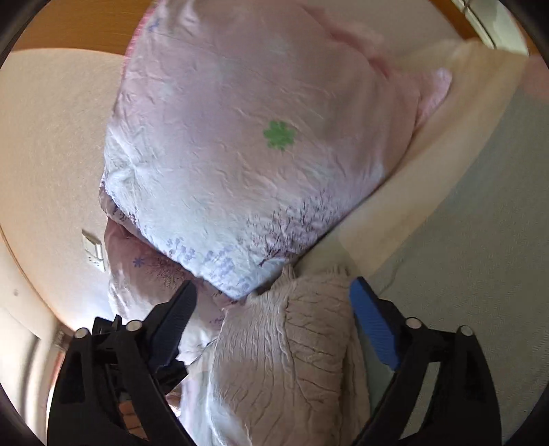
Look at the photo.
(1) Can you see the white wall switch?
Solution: Yes
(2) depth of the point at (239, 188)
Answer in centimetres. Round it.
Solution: ~22 cm
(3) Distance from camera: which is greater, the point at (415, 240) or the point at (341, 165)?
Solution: The point at (341, 165)
